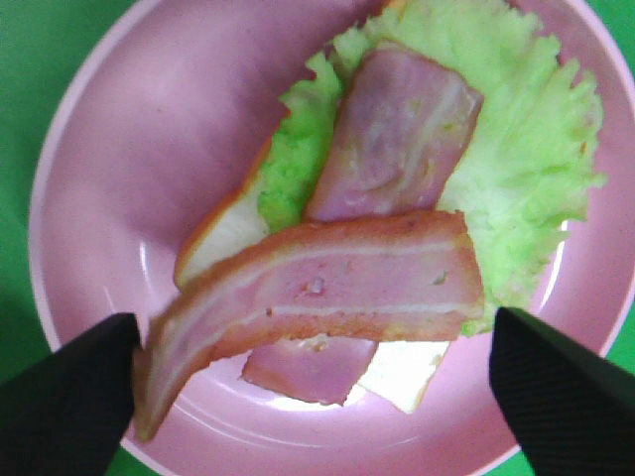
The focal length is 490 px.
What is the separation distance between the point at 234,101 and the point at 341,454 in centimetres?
15.1

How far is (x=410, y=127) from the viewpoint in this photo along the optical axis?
15.4 cm

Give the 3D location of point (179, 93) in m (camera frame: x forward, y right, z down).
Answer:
(0.160, -0.044, -0.040)

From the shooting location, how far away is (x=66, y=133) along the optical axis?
138 millimetres

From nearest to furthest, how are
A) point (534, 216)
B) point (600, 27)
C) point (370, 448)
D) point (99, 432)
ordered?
1. point (99, 432)
2. point (600, 27)
3. point (534, 216)
4. point (370, 448)

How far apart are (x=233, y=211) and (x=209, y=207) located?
21mm

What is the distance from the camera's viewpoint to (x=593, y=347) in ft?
0.63

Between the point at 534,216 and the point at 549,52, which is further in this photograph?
the point at 534,216

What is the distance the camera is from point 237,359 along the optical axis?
19.4 centimetres

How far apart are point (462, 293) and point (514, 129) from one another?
0.189ft

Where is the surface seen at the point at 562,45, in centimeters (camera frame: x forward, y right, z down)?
(15.6, 7.8, -5.4)

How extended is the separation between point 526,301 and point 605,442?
11.0 cm

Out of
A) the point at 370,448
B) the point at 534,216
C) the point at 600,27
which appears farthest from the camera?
the point at 370,448

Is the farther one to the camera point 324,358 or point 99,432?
point 324,358

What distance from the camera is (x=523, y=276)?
18.2 cm

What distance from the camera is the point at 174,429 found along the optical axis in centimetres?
18.4

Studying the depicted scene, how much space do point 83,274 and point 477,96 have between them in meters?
0.14

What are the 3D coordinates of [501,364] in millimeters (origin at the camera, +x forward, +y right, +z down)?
(116, 44, 35)

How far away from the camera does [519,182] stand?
170 mm

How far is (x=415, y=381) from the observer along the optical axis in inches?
7.51

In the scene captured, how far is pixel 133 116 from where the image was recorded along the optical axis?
156 mm

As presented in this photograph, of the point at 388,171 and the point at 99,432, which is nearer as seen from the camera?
the point at 99,432

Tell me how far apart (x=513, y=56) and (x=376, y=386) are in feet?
0.42
